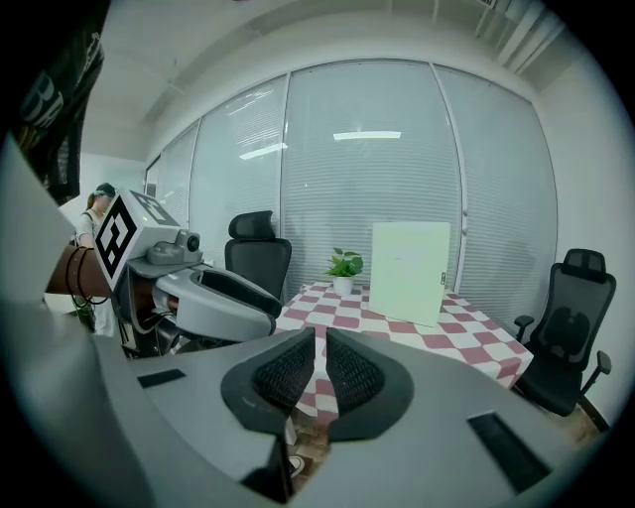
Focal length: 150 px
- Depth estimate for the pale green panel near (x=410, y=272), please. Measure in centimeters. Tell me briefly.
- About 42.9 cm.
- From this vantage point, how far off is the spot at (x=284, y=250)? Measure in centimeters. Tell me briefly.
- Approximately 82.8 cm.
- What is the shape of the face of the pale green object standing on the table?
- The face of the pale green object is rectangular.
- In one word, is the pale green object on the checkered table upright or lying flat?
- Upright
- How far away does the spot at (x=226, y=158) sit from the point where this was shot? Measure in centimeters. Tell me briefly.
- Roughly 101.2 cm from the viewpoint.
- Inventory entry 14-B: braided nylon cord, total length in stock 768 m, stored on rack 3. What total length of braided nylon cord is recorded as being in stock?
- 768 m
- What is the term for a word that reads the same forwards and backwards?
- Such a word is called a palindrome.
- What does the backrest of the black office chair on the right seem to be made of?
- The backrest seems to be made of mesh fabric.
